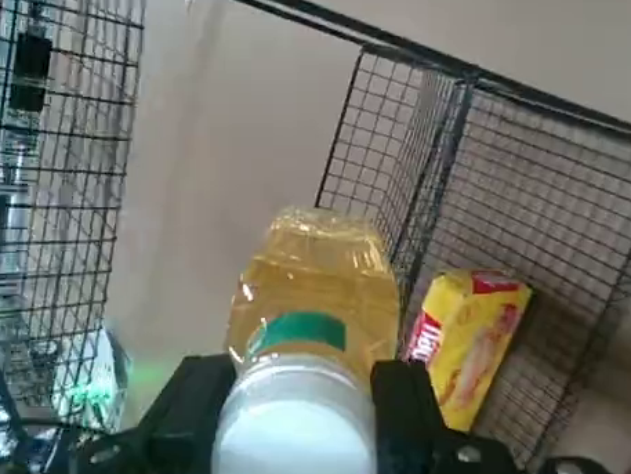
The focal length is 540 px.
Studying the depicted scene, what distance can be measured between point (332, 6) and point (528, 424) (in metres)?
0.49

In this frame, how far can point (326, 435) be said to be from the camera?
111mm

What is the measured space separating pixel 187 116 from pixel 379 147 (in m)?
0.42

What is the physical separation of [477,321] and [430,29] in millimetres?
292

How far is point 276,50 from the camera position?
2.280 feet

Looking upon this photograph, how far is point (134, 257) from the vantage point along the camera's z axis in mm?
1003

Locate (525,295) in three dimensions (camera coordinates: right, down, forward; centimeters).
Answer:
(17.0, 4.7, 42.7)

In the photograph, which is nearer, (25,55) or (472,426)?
(472,426)

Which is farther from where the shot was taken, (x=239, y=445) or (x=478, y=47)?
(x=478, y=47)

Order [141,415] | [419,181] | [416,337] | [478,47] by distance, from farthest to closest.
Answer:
[141,415] > [419,181] > [478,47] > [416,337]

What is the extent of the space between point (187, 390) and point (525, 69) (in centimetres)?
41.9

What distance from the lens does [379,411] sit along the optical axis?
11.9 centimetres

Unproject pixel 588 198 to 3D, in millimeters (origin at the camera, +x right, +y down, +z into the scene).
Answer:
(215, -30, 407)

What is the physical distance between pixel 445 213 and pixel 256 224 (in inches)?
11.85

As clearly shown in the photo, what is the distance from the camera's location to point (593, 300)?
0.40m

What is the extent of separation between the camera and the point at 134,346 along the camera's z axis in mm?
1003

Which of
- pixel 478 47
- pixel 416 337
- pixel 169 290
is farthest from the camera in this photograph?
pixel 169 290

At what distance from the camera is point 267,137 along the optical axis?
0.71m

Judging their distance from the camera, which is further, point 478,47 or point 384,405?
point 478,47

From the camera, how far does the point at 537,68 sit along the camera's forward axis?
1.427 feet

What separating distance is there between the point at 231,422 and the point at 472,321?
1.049 feet

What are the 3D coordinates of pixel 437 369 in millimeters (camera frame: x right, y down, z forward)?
(93, 101, 406)

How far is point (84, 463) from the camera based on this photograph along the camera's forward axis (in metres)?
0.10
